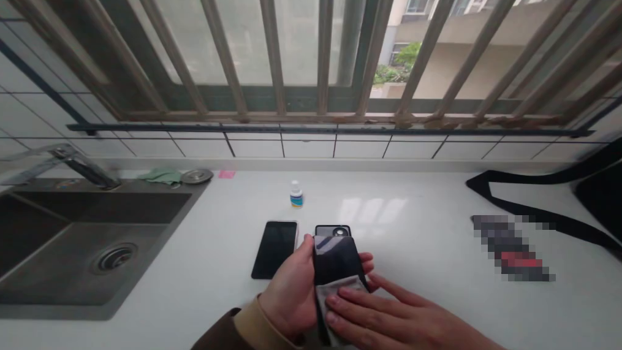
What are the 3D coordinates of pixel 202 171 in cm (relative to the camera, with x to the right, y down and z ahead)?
(-32.6, -1.2, 58.9)

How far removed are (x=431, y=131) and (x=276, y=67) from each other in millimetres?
427

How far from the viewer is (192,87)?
0.450m

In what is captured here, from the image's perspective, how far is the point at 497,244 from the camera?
38.4cm

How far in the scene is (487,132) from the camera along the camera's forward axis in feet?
1.702

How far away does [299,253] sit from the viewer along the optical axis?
0.277 m

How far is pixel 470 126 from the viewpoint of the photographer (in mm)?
502

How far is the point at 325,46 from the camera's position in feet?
1.261

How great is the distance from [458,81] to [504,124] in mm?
207

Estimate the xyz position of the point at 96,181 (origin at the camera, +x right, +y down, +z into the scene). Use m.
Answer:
(-0.547, 0.023, 0.506)

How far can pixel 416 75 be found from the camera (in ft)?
1.366

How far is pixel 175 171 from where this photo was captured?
0.603 meters

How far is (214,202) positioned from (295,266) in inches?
14.16

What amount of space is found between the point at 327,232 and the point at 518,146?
67.9 cm

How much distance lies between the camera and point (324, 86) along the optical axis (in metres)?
0.447

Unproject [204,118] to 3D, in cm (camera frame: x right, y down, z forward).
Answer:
(-27.2, -19.0, 50.4)

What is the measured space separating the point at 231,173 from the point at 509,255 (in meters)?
0.695
